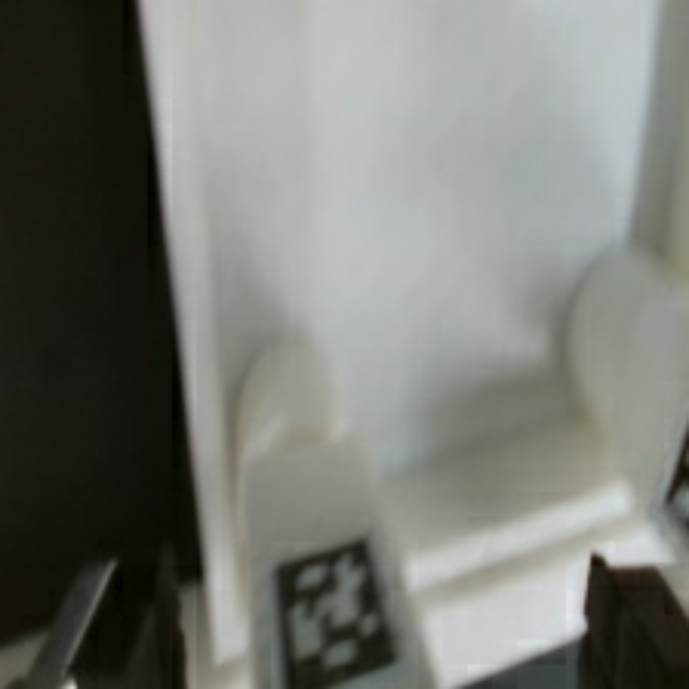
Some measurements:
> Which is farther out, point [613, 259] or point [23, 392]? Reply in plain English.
As for point [613, 259] and point [23, 392], the farther away is point [613, 259].
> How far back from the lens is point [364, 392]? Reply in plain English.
From where the picture was taken, point [364, 392] is about 16.2 centimetres away.
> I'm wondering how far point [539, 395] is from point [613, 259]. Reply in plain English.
Between point [613, 259] and point [539, 395], the distance is 3.6 centimetres.
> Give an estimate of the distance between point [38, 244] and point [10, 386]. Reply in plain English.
Going straight from point [38, 244] to point [10, 386] covers 2.7 centimetres.
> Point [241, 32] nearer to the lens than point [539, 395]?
yep
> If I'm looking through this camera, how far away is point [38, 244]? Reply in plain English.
From the look of it, point [38, 244] is 13.0 centimetres from the camera.
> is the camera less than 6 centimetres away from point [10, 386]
nope
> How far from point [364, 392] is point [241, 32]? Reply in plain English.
The vector from point [241, 32] to point [364, 392] has a length of 7.3 centimetres.
